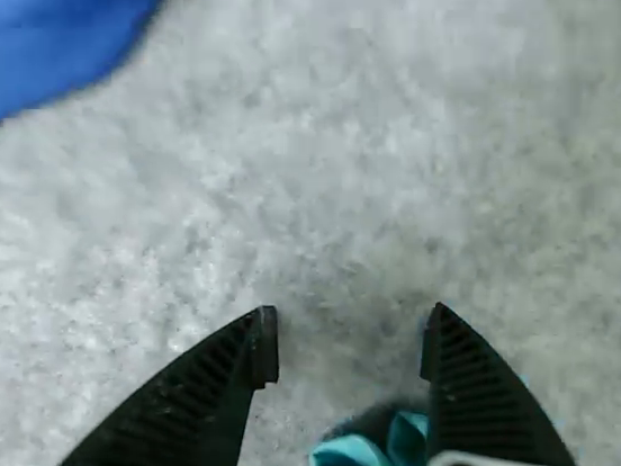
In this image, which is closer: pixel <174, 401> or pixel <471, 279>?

Checking pixel <174, 401> against pixel <471, 279>, the one with less depth is pixel <174, 401>.

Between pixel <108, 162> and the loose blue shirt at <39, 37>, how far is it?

The loose blue shirt at <39, 37> and pixel <108, 162> sit about 0.028 m from each other.

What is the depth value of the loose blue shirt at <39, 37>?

The distance between the lens and the loose blue shirt at <39, 37> is 0.100 m.

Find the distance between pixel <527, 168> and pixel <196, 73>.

A straight line from pixel <527, 168> to pixel <196, 73> would be 0.078 m long.

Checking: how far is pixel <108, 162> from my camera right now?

The range from the camera to pixel <108, 162> is 0.115 m.

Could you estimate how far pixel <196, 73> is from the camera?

From where the picture was taken, pixel <196, 73> is about 0.111 m away.

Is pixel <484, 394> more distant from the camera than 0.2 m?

Nope

